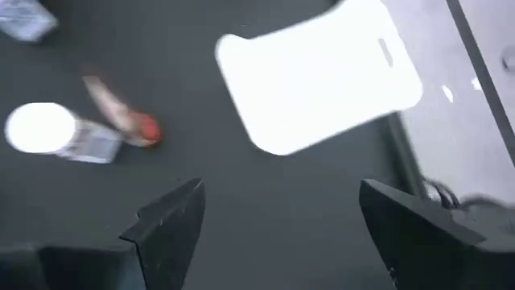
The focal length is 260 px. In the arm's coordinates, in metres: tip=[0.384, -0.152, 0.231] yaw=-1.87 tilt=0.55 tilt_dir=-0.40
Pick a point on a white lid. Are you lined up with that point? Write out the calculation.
White lid: pixel (40, 124)
Where the gripper would land: (254, 194)
Offset right in the image ≈ -0.196 m
Offset up in the image ≈ 0.058 m
Image right, in the arm's axes = (cos(yaw), sin(yaw)) = (cos(-1.87), sin(-1.87)) = (-0.295, -0.956)
Image up, in the arm's axes = (-sin(yaw), cos(yaw)) = (0.956, -0.295)
Move = offset right × image right + offset up × image up = -0.196 × (-0.295, -0.956) + 0.058 × (0.956, -0.295) = (0.113, 0.170) m
Goal = tip + move = (0.384, -0.152) + (0.113, 0.170) = (0.497, 0.018) m
Length of the move = √(0.113² + 0.170²) = 0.204 m
Lined up (within 0.02 m)? 0.204 ≥ 0.02, so no
